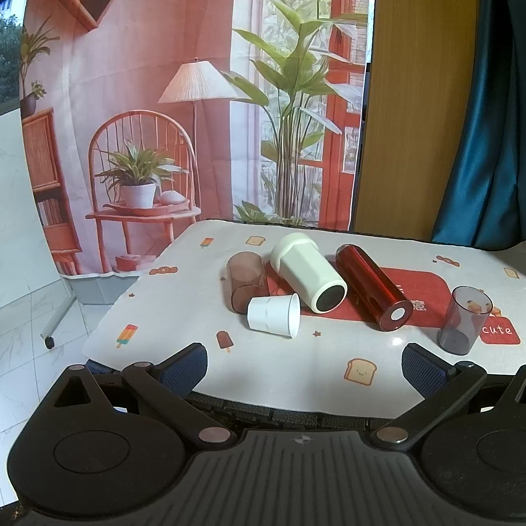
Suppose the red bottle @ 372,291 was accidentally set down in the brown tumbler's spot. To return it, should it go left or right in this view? right
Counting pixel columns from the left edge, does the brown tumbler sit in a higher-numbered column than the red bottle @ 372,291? no
